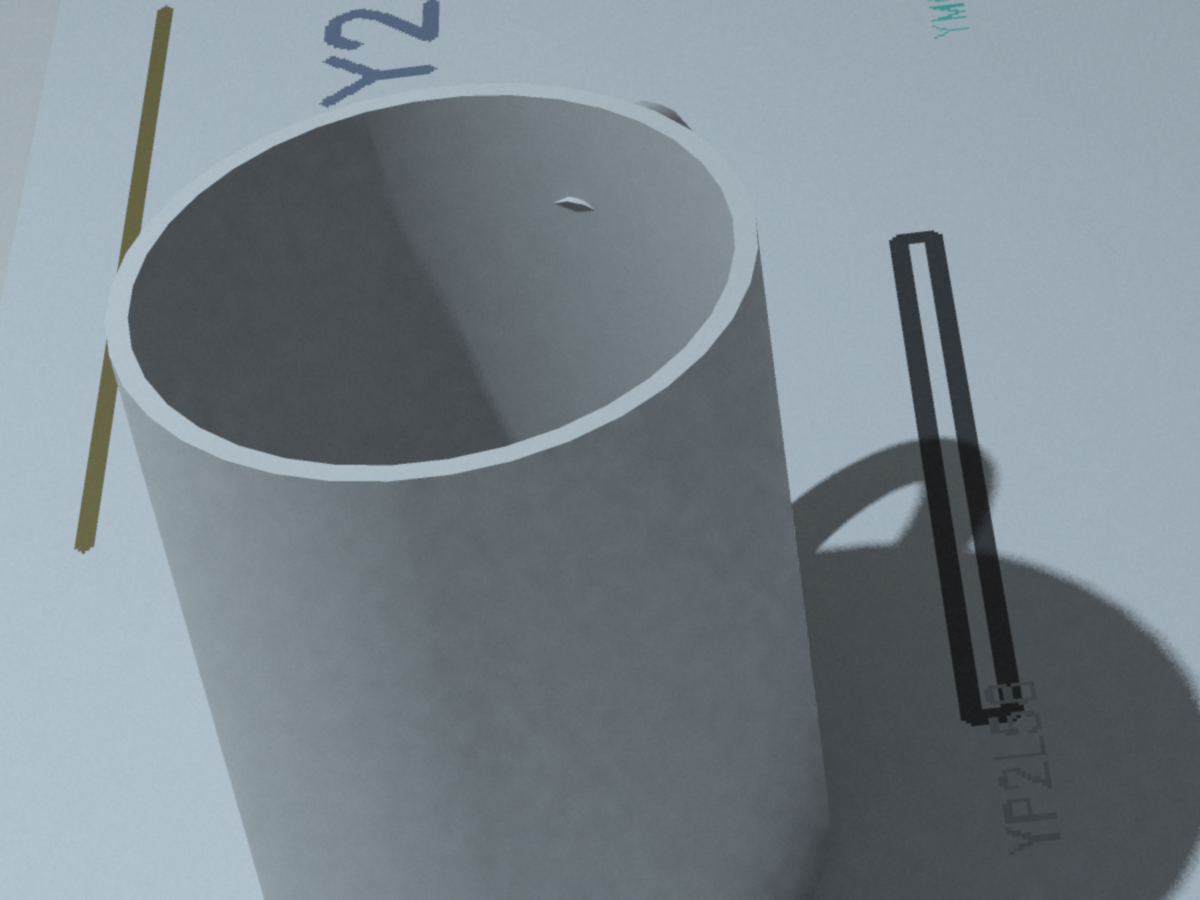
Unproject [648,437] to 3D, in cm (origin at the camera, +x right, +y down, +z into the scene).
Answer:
(0.6, -0.2, 41.3)

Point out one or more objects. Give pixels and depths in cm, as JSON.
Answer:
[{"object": "mug", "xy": [499, 591], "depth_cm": 41.7}]

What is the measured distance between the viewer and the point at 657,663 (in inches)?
17.09

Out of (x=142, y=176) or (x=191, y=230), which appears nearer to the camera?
(x=191, y=230)

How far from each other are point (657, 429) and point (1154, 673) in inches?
5.29

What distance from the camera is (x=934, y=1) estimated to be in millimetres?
672

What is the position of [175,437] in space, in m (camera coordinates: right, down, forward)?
(-0.053, -0.002, 0.417)

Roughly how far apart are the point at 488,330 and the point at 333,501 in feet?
0.299

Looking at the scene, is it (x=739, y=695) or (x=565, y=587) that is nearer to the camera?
(x=565, y=587)

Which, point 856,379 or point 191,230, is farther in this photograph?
point 856,379

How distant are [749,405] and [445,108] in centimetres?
7.0

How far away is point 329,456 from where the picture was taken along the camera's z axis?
1.634 feet

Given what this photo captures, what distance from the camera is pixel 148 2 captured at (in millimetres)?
712

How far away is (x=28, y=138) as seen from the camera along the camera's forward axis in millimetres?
677

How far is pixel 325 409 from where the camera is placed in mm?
493

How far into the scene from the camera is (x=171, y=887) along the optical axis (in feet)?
1.668

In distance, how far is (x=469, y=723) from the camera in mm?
430

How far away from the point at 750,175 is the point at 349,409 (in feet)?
0.523
